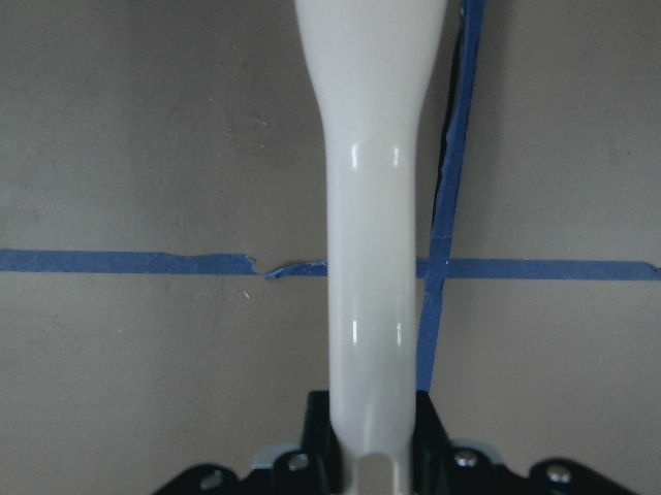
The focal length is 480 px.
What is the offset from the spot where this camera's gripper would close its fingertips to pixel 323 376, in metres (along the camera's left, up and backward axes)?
(0.017, -0.006, -0.077)

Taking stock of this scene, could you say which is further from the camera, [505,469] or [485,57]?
[485,57]

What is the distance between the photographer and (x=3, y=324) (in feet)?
0.698

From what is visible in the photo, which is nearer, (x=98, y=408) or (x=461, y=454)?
(x=461, y=454)

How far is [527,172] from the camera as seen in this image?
8.21 inches

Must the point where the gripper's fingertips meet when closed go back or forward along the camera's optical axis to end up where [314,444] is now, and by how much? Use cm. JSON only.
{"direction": "back", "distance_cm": 3.6}

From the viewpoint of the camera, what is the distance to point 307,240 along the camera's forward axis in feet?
0.693

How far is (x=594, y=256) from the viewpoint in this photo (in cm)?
22.6

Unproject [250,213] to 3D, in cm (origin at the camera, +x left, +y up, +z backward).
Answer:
(3.7, 1.3, -20.5)

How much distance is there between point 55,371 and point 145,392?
0.137ft

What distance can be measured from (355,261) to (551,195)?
0.440 feet

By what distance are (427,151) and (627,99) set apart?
88 mm

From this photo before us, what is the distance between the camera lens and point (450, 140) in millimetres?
201

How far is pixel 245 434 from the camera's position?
0.244m

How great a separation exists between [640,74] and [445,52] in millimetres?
84

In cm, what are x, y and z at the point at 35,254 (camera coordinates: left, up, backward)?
(12.9, -0.4, -20.3)

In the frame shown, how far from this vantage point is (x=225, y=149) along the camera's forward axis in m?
0.195

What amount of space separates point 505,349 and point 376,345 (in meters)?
0.143

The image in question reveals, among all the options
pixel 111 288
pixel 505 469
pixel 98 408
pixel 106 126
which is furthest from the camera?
pixel 98 408

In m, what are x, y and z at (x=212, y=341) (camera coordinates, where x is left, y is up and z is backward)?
(0.058, -0.046, -0.225)

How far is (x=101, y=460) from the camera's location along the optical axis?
0.243 meters

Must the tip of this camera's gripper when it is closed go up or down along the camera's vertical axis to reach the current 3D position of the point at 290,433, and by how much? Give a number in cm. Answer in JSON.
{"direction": "down", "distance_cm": 3.8}

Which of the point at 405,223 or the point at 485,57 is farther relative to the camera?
the point at 485,57

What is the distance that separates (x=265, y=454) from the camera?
0.245m

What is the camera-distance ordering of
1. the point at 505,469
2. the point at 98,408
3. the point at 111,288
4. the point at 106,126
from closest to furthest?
the point at 505,469, the point at 106,126, the point at 111,288, the point at 98,408

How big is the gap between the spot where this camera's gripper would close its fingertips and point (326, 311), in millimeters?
72

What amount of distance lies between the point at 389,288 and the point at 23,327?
18.4 cm
